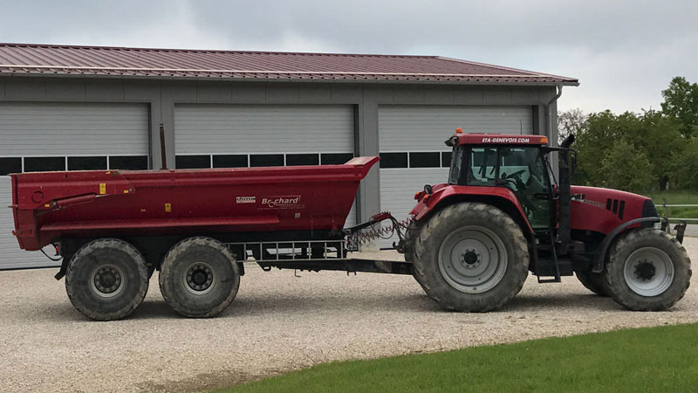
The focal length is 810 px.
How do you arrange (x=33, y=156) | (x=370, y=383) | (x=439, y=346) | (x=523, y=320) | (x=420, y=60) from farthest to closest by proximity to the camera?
(x=420, y=60)
(x=33, y=156)
(x=523, y=320)
(x=439, y=346)
(x=370, y=383)

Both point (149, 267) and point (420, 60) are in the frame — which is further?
point (420, 60)

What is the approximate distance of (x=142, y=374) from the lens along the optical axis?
738cm

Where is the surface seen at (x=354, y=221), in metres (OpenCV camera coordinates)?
(0.14, 0.61, 19.88)

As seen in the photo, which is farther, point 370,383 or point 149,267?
point 149,267

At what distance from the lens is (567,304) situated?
11.2m

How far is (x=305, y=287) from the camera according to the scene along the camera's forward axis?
531 inches

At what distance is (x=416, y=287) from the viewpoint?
13211 millimetres

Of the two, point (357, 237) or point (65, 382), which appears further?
point (357, 237)

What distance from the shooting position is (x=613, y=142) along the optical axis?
2179 inches

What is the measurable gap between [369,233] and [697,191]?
44217 millimetres

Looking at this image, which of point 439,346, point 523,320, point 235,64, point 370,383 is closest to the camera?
point 370,383

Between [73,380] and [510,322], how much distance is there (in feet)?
16.6

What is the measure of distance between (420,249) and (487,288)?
3.35ft

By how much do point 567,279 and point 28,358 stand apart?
9077 mm

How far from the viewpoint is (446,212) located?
415 inches

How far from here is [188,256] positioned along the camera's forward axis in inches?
409

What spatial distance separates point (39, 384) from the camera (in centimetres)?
709

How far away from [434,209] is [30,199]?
205 inches

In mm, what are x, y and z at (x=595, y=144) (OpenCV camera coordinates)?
(17499, -3686, 57500)

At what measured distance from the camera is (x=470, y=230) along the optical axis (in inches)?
420

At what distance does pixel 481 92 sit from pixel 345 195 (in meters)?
10.5

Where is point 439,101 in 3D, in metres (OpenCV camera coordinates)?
(2.24, -2.35, 20.12)
